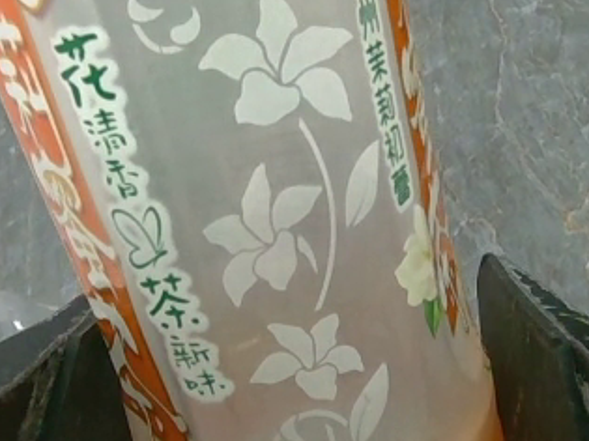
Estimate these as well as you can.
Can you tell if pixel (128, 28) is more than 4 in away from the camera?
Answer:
No
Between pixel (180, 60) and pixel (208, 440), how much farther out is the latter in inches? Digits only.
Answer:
0.8
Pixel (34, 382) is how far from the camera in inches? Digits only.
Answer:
3.6
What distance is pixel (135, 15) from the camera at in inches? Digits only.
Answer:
2.8
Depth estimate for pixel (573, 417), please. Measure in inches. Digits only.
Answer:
3.7
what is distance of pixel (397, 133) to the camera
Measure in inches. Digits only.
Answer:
3.4
